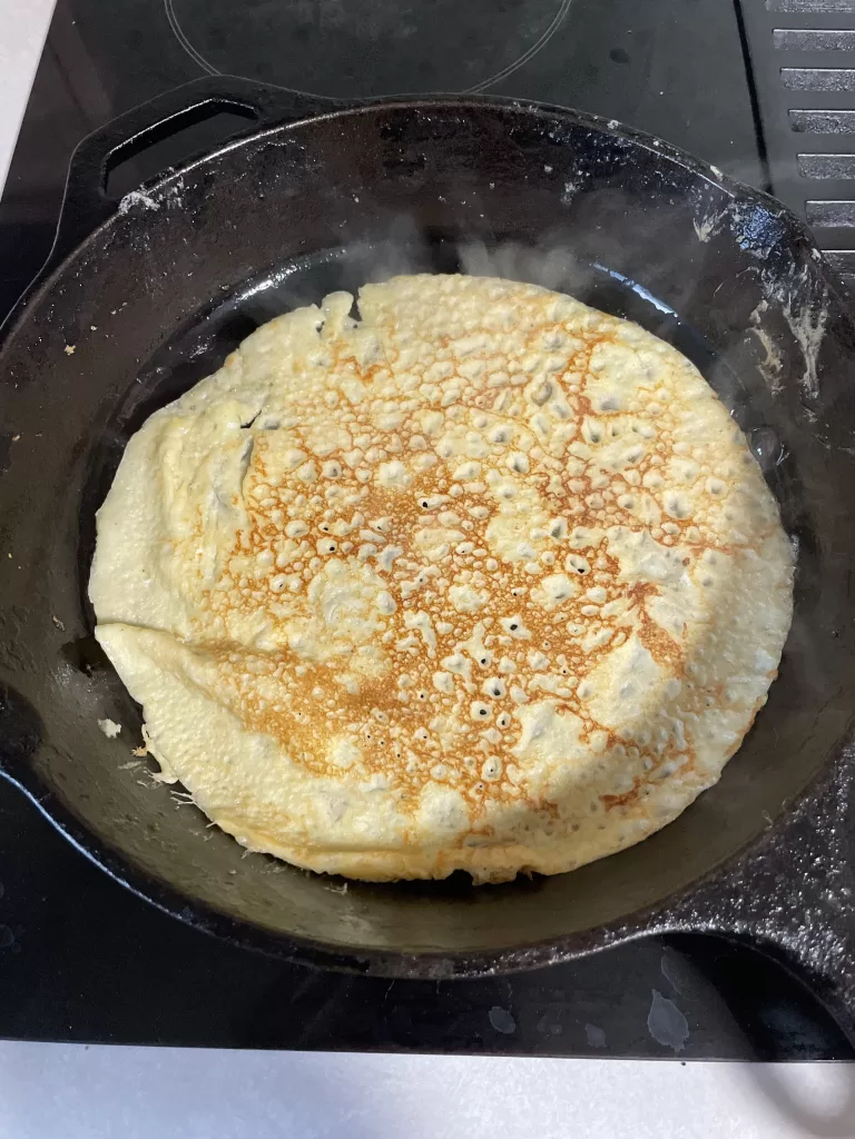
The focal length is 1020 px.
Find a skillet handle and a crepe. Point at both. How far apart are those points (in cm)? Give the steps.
Skillet handle: at (156, 130), depth: about 38.8 cm
Crepe: at (443, 583), depth: about 35.5 cm
Gap across the image: about 20.4 cm
Depth gap = 38.8 - 35.5 = 3.3 cm
Straight-line distance = sqrt(gap across the image^2 + depth gap^2) = sqrt(20.4^2 + 3.3^2) = 20.7 cm
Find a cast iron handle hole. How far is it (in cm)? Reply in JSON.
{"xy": [175, 144], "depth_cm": 44.1}
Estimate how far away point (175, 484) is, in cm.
37.5
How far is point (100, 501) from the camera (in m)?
0.390
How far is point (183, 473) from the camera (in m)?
0.376
